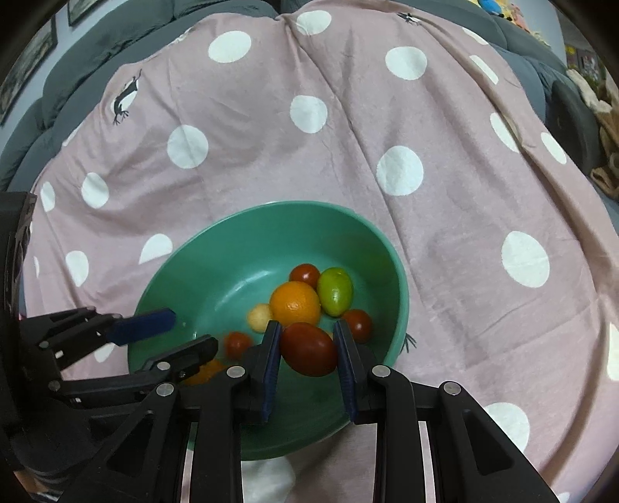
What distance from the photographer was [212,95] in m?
0.264

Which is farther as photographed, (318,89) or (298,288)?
(318,89)

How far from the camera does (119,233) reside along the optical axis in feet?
1.085

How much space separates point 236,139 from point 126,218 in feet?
0.758

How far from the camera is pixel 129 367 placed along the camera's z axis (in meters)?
0.121

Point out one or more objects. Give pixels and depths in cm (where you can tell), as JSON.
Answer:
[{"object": "grey sofa", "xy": [77, 62]}, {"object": "dark red oval tomato", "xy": [308, 349], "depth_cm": 10.2}]

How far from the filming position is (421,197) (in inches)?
10.22

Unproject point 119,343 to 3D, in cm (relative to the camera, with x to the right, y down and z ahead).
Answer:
(-12.6, 5.2, 11.6)

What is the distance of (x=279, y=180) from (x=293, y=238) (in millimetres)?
162

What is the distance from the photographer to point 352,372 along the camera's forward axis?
0.079 m

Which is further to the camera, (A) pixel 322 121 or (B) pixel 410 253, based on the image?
(A) pixel 322 121

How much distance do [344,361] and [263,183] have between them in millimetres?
319

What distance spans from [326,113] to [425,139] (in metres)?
0.160

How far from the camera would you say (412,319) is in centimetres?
19.9

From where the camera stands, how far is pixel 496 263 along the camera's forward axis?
0.195 meters

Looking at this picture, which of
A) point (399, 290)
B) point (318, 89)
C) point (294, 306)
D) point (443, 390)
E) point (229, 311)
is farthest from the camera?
point (318, 89)

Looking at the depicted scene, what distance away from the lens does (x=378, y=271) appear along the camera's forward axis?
164mm

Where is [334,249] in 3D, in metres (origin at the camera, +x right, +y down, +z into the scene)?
(0.023, -0.014, 0.210)
